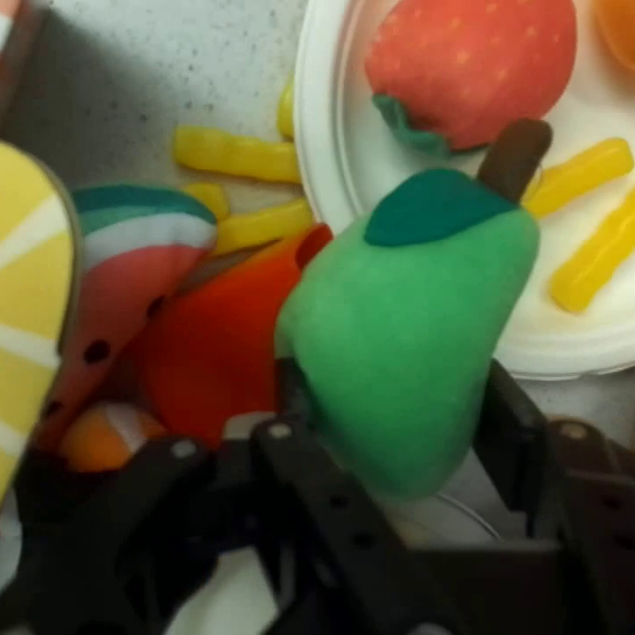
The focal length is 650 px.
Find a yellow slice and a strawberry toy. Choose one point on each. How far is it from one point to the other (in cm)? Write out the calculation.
Yellow slice: pixel (22, 292), depth: about 9.8 cm
Strawberry toy: pixel (475, 61), depth: about 15.3 cm
Difference in the image plane: about 10.4 cm
Depth difference = 15.3 - 9.8 = 5.5 cm
Straight-line distance = sqrt(difference in the image plane^2 + depth difference^2) = sqrt(10.4^2 + 5.5^2) = 11.8 cm
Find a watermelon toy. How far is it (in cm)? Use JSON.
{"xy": [127, 282], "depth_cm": 15.7}
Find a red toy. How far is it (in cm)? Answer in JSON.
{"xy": [224, 345], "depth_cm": 17.7}
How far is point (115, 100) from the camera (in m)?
0.201
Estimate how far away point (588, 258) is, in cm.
20.9
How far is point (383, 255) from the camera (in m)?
0.145
